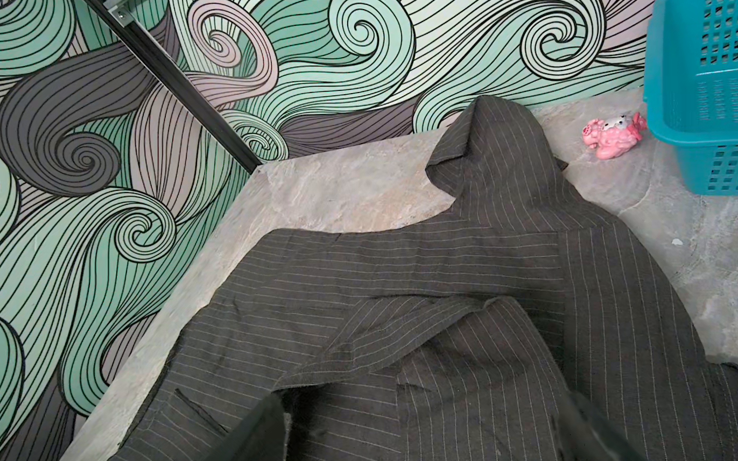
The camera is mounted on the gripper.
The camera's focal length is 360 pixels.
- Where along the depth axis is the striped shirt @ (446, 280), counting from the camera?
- about 43.2 centimetres
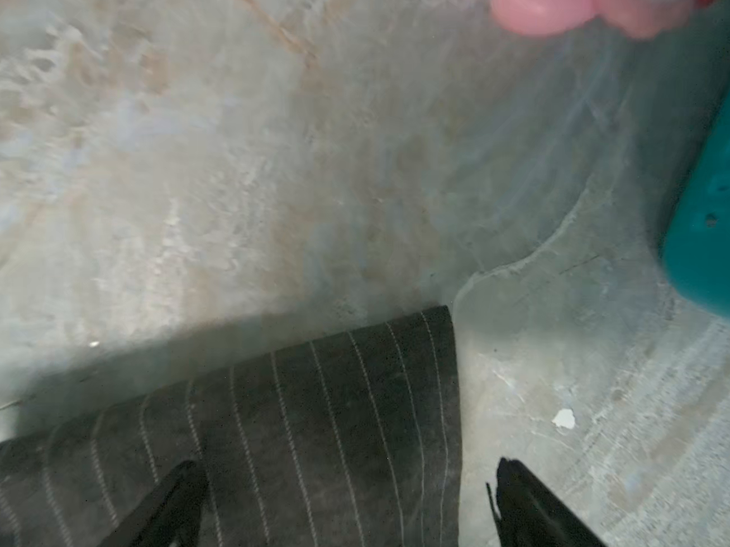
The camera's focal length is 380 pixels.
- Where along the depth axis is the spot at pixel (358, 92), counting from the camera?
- about 11.2 centimetres
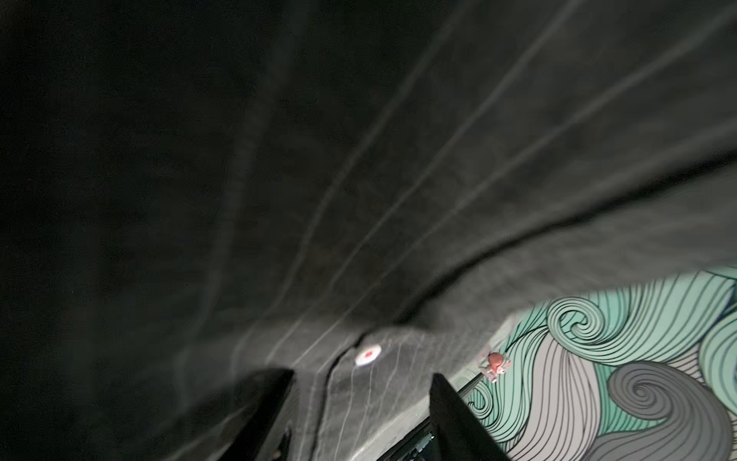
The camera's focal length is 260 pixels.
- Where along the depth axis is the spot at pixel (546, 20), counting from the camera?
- about 3.8 centimetres
